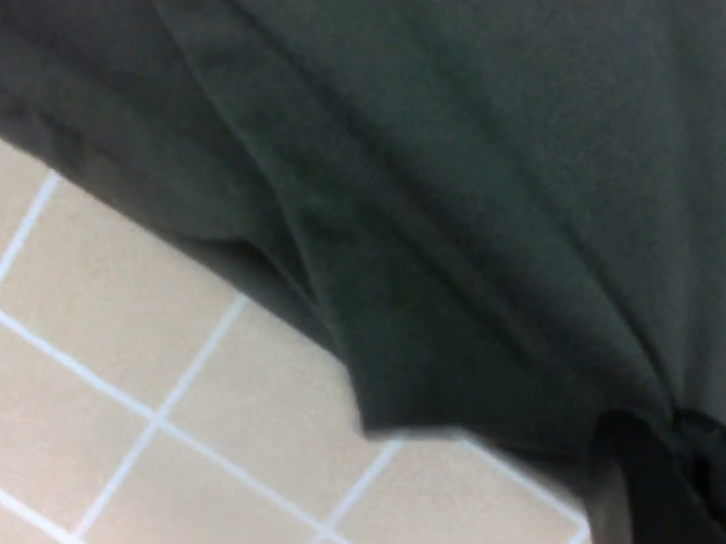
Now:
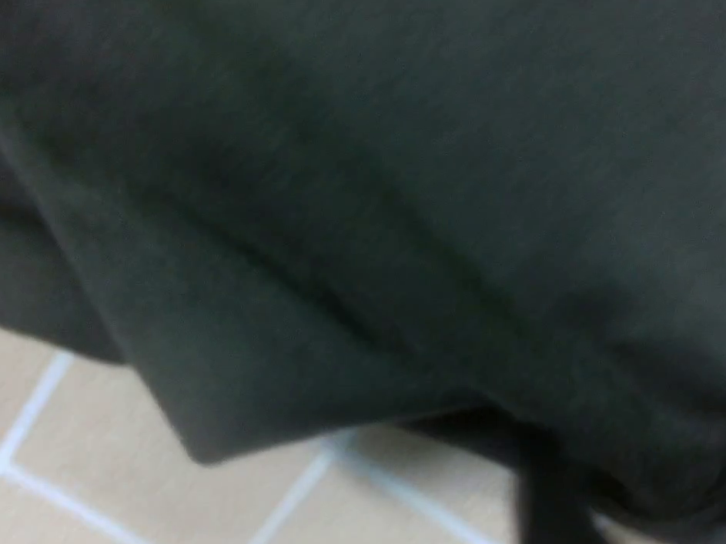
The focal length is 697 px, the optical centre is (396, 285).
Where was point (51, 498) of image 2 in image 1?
[193, 444]
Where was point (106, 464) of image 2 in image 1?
[239, 414]
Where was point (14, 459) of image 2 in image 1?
[167, 411]
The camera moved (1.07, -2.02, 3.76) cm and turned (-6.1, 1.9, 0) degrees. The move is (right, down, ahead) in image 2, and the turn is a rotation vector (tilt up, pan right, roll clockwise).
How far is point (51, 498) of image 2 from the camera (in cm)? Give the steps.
In image 1: (193, 444)
Lens distortion: small
Corrected for the turn = (193, 444) rotated by (6.1, -1.9, 0) degrees = (172, 369)
Shift in y = 369 − 498 = -129 px
Pixels from centre = 369 − 285 = 84 px
Depth = (focal length × move down − pixels from centre × move ahead) / shift = (697 × (-2.02) − 84 × 3.76) / (-129) = (-1407.94 − 315.84) / (-129) = -1723.78 / (-129) = 13.4 cm
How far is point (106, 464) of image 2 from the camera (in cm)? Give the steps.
In image 1: (239, 414)
Lens distortion: small
Corrected for the turn = (239, 414) rotated by (6.1, -1.9, 0) degrees = (217, 339)
Shift in y = 339 − 464 = -125 px
Pixels from centre = 339 − 285 = 54 px
Depth = (focal length × move down − pixels from centre × move ahead) / shift = (697 × (-2.02) − 54 × 3.76) / (-125) = (-1407.94 − 203.04) / (-125) = -1610.98 / (-125) = 12.9 cm
